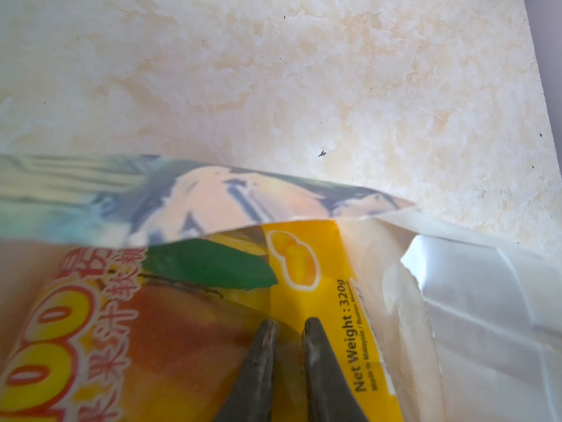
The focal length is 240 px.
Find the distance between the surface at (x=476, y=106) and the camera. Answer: From the viewpoint of this photo, the surface at (x=476, y=106) is 430 mm away.
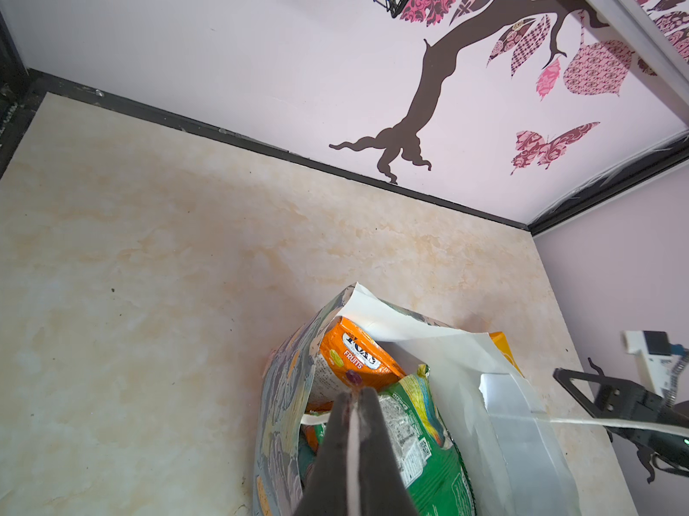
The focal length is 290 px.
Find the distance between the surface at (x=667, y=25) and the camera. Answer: From the viewpoint of this photo, the surface at (x=667, y=25) is 417 mm away.
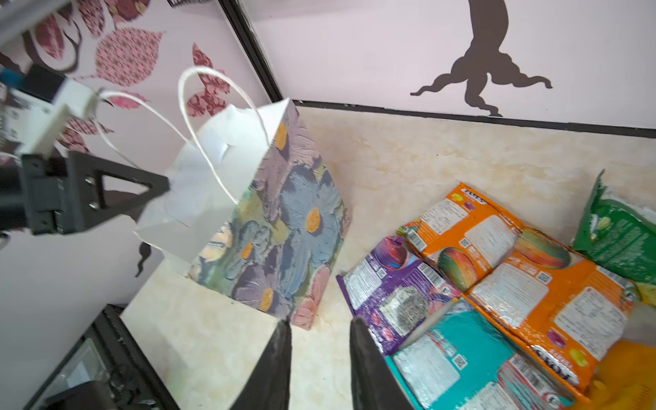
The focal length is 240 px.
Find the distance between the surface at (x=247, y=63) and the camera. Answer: From the viewpoint of this photo, the surface at (x=247, y=63) is 709 mm away.
